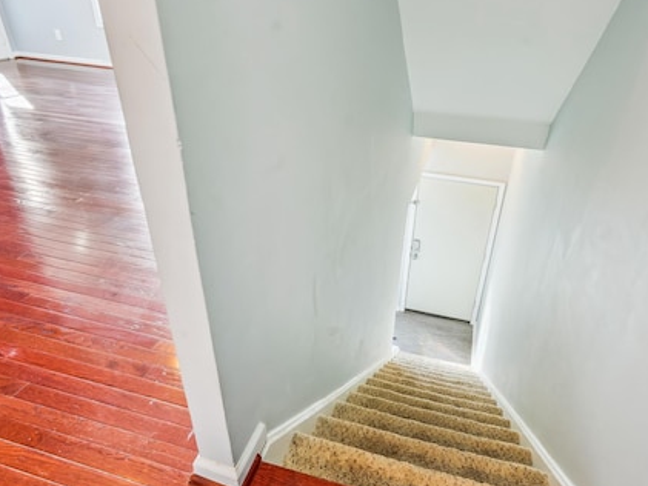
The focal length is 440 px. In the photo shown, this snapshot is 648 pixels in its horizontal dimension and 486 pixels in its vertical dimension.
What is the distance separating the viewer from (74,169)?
130 inches

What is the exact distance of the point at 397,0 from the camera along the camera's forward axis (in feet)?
6.11

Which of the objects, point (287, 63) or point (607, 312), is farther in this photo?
point (607, 312)

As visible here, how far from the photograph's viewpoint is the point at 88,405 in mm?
1544

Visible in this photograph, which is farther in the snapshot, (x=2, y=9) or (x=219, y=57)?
(x=2, y=9)

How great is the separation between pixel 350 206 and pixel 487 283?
144 inches

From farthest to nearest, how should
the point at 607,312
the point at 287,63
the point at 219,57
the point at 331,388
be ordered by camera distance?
the point at 331,388
the point at 607,312
the point at 287,63
the point at 219,57

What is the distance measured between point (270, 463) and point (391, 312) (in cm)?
257

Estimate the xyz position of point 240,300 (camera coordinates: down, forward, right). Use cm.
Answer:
(13, 104, -18)

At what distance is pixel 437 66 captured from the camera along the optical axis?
2.27 m

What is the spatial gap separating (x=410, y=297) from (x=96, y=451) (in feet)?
15.2

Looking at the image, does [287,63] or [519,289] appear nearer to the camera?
[287,63]

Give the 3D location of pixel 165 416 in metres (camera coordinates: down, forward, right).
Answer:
(0.55, 1.50, -0.50)

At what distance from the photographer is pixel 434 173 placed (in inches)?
180

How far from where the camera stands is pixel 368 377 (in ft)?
9.37

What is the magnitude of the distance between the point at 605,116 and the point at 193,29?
1.55 metres

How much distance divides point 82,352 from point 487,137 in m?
2.39

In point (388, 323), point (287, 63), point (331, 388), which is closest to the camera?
point (287, 63)

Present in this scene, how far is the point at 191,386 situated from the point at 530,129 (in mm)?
2404

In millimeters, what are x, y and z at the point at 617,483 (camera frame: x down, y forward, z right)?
(631, 1131, 775)

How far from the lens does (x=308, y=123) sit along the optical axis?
1174 millimetres

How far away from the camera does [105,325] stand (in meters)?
1.90

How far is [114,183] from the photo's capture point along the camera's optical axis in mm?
3105
